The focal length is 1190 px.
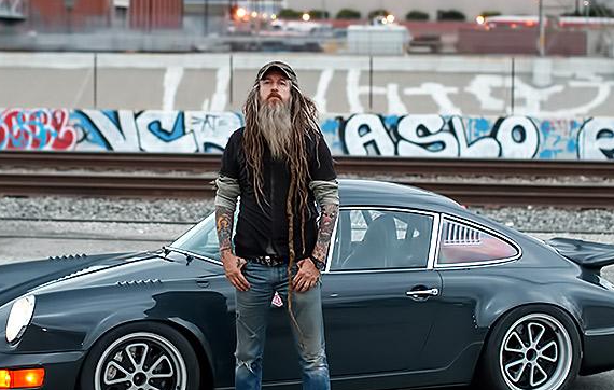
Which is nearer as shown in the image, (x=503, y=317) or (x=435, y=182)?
(x=503, y=317)

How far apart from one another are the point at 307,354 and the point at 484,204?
10706mm

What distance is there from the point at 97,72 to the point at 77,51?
5587 mm

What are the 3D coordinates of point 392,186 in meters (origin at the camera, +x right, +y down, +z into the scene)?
(0.48, -0.04, 6.61)

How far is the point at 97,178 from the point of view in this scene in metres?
17.5

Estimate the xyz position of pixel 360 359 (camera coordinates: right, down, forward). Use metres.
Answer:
(0.27, 0.84, 6.07)

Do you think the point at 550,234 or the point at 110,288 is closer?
the point at 110,288

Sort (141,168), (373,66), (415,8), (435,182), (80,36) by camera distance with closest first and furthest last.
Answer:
(435,182), (141,168), (373,66), (80,36), (415,8)

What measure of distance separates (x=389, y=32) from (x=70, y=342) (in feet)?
135

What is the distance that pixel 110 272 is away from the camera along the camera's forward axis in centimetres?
612

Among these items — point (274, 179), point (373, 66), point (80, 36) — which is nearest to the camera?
point (274, 179)

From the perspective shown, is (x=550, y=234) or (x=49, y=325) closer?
(x=49, y=325)

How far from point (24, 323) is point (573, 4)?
60587 mm

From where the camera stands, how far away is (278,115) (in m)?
5.31

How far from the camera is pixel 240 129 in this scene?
18.0 feet

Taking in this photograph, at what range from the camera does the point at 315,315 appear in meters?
5.45

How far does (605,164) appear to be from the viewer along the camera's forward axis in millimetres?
20965

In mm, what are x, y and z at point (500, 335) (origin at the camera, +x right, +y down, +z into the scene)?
(1019, 741, 6279)

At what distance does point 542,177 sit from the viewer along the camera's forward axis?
19935mm

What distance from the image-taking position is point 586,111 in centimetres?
3418

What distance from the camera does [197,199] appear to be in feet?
54.1

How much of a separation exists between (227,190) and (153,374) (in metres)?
1.02

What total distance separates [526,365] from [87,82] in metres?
31.6
